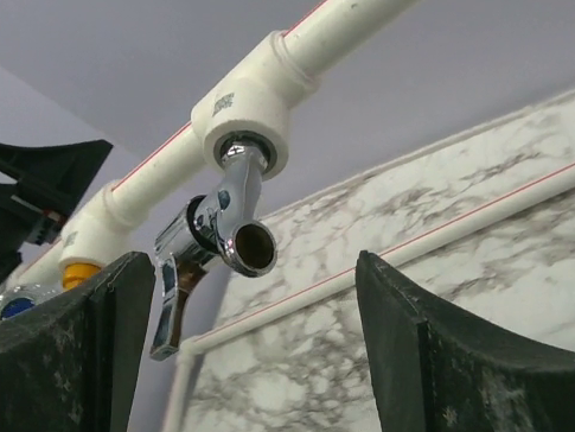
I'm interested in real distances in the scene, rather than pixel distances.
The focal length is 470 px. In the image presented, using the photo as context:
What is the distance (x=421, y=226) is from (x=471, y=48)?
231 millimetres

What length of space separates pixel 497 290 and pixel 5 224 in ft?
1.572

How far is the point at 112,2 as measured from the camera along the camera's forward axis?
62.4cm

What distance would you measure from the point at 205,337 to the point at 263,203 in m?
0.285

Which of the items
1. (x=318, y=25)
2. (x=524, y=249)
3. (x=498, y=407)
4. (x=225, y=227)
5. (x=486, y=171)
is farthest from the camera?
(x=486, y=171)

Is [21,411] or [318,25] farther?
[318,25]

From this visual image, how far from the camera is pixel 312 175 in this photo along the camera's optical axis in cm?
83.5

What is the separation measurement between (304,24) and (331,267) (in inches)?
21.68

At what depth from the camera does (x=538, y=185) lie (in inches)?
20.16

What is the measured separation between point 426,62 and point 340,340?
1.237 feet

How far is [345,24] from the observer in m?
0.189

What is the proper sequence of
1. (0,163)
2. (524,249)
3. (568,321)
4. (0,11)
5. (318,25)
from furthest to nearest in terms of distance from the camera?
(0,11), (524,249), (568,321), (0,163), (318,25)

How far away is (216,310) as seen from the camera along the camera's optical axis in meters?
0.921

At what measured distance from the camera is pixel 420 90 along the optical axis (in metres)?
0.636

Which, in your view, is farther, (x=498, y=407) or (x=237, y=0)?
(x=237, y=0)

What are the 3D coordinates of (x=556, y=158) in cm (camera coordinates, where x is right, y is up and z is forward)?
(30.9, 6.6, 54.0)

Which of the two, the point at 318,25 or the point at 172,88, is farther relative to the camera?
the point at 172,88

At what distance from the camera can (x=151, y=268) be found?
0.148 meters

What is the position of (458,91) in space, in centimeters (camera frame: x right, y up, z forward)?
(22.7, 16.6, 62.3)

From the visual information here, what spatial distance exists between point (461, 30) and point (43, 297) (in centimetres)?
53.2

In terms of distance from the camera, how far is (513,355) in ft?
0.231

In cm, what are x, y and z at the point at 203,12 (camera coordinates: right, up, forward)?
(-11.2, 27.1, 60.7)

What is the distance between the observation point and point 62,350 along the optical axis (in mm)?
86
